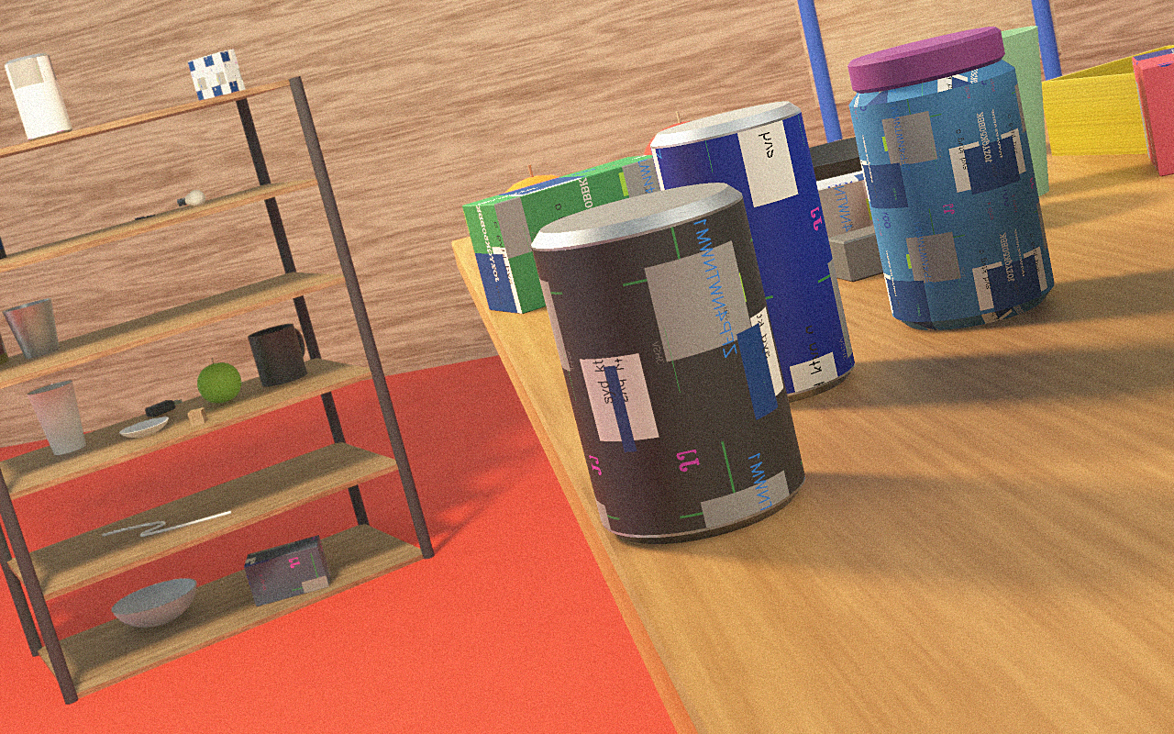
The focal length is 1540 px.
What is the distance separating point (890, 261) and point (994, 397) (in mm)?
145

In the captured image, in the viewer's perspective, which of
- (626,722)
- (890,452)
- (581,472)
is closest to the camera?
(890,452)

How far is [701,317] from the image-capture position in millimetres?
499

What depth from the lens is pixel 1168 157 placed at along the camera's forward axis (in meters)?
0.957

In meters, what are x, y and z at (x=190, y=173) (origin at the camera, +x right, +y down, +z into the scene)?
(-1.112, -0.541, 4.317)

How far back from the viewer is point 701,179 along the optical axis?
638mm

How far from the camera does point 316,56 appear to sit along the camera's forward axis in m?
4.125

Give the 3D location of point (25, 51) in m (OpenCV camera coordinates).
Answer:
(-1.587, -0.890, 4.351)

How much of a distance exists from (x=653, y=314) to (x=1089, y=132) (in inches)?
28.28

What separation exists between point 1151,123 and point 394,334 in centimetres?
344.5

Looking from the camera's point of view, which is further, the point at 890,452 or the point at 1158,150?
the point at 1158,150

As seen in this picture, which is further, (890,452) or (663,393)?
(890,452)

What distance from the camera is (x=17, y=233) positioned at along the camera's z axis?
4.517 m

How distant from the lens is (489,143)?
406.4 centimetres

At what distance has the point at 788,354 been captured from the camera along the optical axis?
0.649 metres

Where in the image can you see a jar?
(950,181)

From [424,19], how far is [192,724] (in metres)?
2.356

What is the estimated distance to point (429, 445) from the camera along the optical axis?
338.8 centimetres
